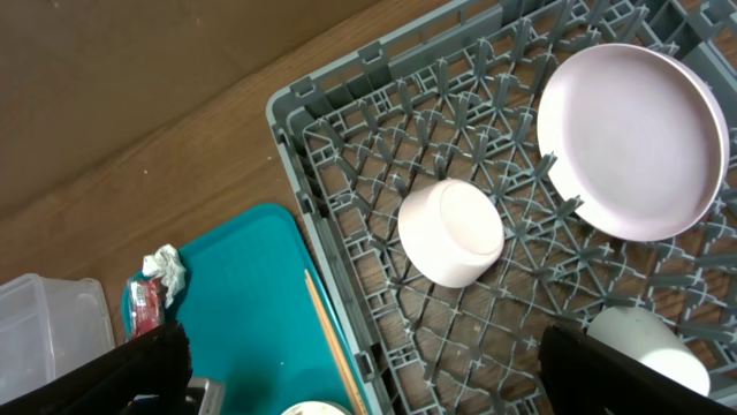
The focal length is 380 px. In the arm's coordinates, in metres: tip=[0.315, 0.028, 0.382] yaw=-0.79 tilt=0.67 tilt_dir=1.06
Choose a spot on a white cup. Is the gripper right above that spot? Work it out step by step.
White cup: at (451, 229)
Where the gripper would land: (433, 298)
Error right in the picture ≈ 0.025 m
Error up in the picture ≈ 0.068 m
Picture right, in the arm's axes = (cos(yaw), sin(yaw)) = (cos(-0.79), sin(-0.79)) = (0.704, -0.710)
Picture up, in the arm's axes = (-sin(yaw), cos(yaw)) = (0.710, 0.704)
Move = error right × picture right + error up × picture up = 0.025 × (0.704, -0.710) + 0.068 × (0.710, 0.704) = (0.066, 0.030) m
New position = tip + move = (0.315, 0.028) + (0.066, 0.030) = (0.381, 0.058) m
Distance to move = √(0.066² + 0.030²) = 0.072 m
Lined up (within 0.02 m)? 0.072 ≥ 0.02, so no
